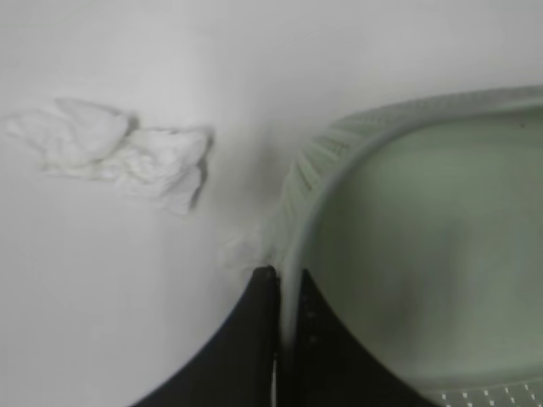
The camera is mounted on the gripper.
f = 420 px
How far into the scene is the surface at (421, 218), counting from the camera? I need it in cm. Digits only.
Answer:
17.7
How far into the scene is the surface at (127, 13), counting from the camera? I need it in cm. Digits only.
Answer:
20.6
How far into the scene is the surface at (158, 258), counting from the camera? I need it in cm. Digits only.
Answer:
22.9
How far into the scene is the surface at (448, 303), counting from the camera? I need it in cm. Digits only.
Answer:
18.6
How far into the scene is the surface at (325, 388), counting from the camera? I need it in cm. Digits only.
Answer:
6.5
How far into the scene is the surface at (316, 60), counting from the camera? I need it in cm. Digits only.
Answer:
21.8
